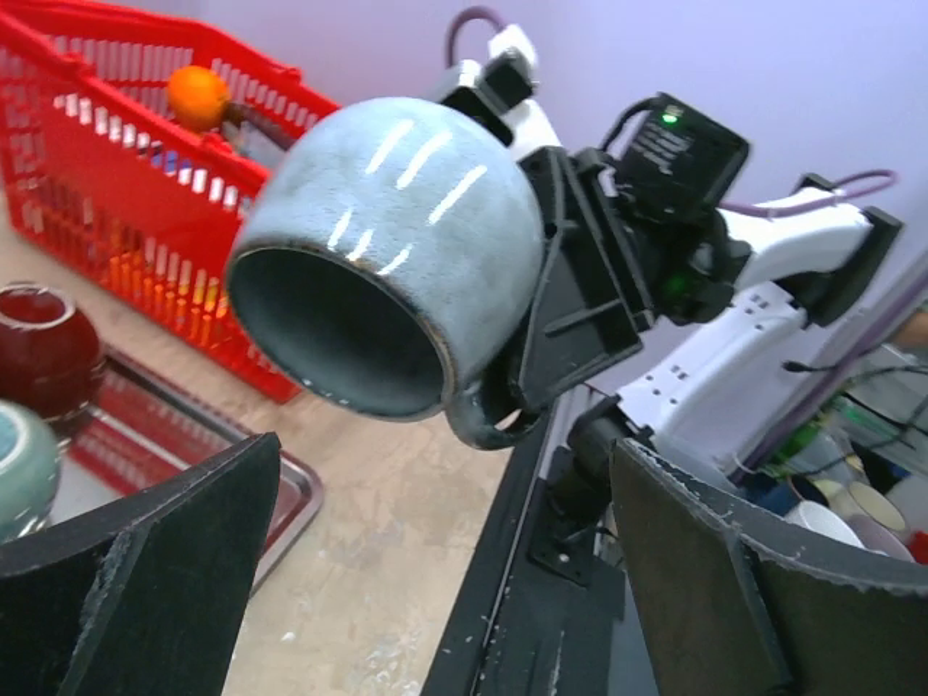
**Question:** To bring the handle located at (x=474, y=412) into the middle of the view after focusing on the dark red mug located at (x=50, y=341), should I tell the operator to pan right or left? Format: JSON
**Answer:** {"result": "right"}

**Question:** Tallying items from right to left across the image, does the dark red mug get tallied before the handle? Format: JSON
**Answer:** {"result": "no"}

